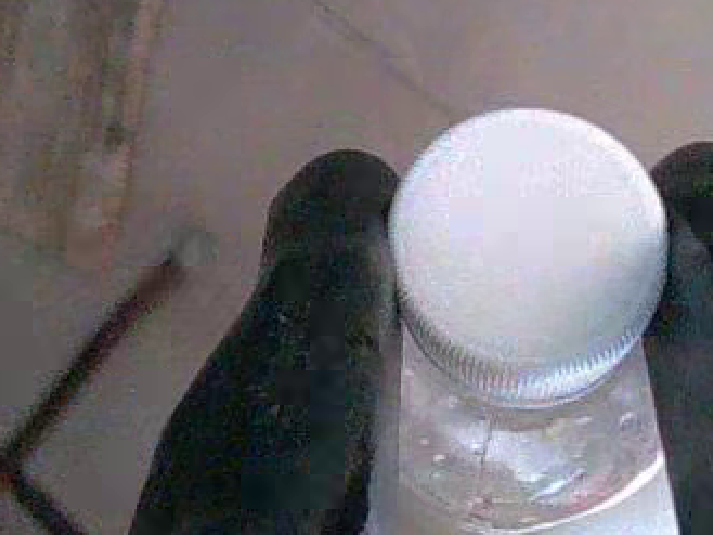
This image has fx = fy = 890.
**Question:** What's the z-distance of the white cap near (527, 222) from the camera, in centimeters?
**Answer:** 9 cm.

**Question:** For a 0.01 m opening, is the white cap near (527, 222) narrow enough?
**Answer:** No.

